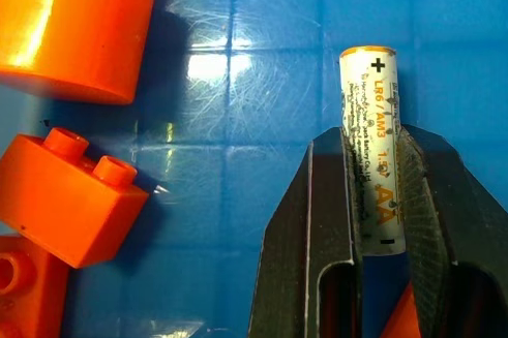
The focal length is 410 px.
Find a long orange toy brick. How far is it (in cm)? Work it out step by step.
Pixel: (77, 205)
Opposite edges: (4, 154), (126, 232)
Apparent span = √((126 − 4)² + (232 − 154)²) = 145 px
Real span ≈ 3.3 cm
Distance from the camera = focal length × real span / apparent span = 410 × 3.3 / 145 = 9.3 cm
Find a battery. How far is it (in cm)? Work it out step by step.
Pixel: (368, 67)
Opposite edges: (367, 47), (378, 255)
Apparent span = √((378 − 367)² + (255 − 47)²) = 208 px
Real span ≈ 4.7 cm
Distance from the camera = focal length × real span / apparent span = 410 × 4.7 / 208 = 9.3 cm
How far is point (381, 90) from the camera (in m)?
0.095
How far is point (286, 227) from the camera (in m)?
0.068
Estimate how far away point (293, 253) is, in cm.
6.3
